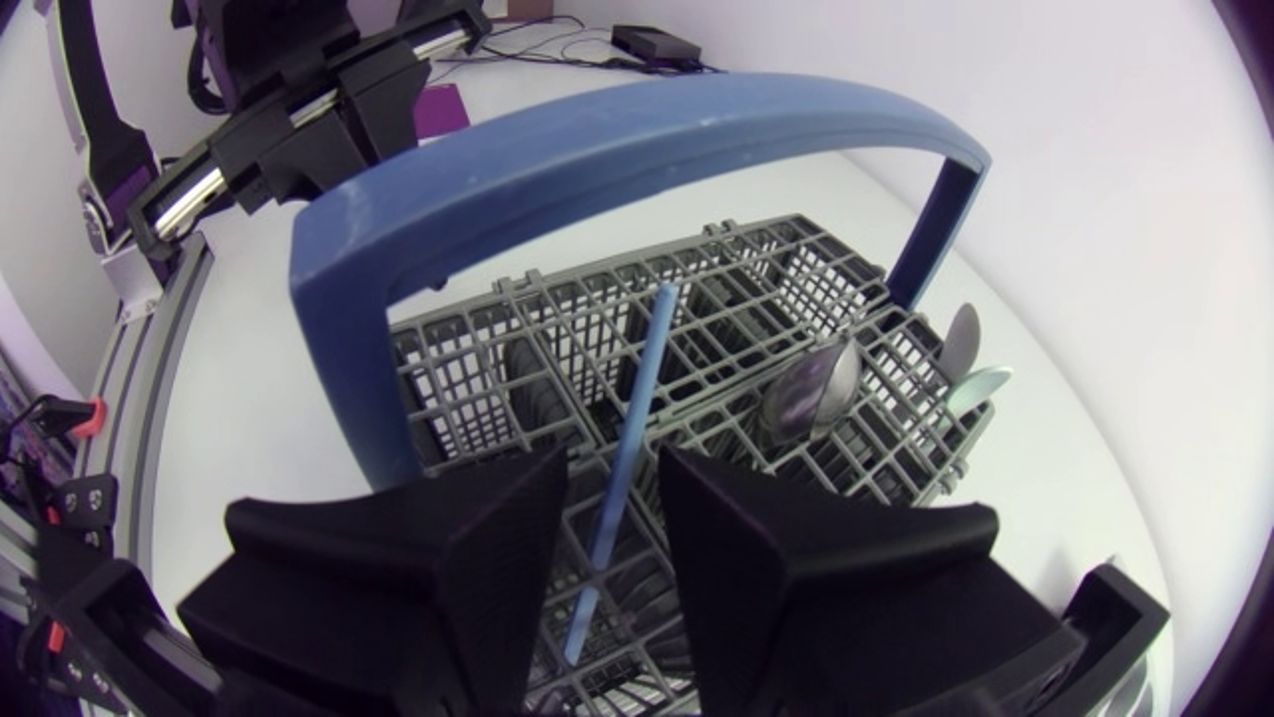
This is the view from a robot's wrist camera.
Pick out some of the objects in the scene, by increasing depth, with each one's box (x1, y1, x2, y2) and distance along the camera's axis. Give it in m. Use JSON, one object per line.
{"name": "metal spoon", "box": [760, 337, 860, 446], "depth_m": 0.114}
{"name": "metal spoon", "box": [944, 366, 1013, 422], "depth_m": 0.139}
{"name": "metal spoon", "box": [936, 303, 981, 384], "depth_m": 0.154}
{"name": "purple box", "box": [414, 84, 470, 139], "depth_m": 0.580}
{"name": "black power adapter", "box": [611, 26, 701, 70], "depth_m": 0.816}

